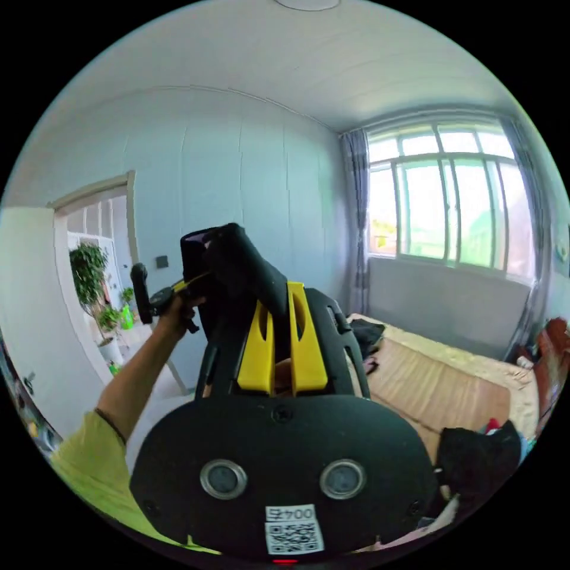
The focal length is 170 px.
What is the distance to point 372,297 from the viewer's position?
93.44 inches

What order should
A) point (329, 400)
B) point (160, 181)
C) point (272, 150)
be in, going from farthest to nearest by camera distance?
point (272, 150), point (160, 181), point (329, 400)

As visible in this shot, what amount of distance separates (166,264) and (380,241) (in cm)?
267.3

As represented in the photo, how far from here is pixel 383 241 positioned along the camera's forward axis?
85.12 inches

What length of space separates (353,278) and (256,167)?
206.2cm

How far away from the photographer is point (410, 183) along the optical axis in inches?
62.61

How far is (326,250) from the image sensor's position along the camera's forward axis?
217.5 cm

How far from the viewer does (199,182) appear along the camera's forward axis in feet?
3.743

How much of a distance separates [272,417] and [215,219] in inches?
61.36

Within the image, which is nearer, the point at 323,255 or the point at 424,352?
the point at 424,352

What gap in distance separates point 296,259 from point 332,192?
115.5 cm

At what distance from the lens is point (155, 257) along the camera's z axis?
3.622 feet

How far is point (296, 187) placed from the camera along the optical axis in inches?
67.41

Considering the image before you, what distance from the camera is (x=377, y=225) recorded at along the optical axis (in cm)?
215.5

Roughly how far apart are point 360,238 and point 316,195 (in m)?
0.936

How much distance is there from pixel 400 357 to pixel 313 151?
8.247ft

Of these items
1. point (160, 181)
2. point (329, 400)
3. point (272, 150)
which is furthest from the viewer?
point (272, 150)

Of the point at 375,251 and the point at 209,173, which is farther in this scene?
the point at 375,251

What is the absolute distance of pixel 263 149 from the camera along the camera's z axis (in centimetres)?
136.4

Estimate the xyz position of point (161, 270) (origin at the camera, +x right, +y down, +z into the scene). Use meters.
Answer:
(-1.056, -0.165, 1.156)

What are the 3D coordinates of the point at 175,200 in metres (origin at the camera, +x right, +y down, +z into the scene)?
(-0.920, -0.735, 1.074)

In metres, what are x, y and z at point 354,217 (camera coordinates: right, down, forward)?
(1.030, -1.115, 2.273)

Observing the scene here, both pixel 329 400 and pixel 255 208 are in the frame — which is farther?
pixel 255 208
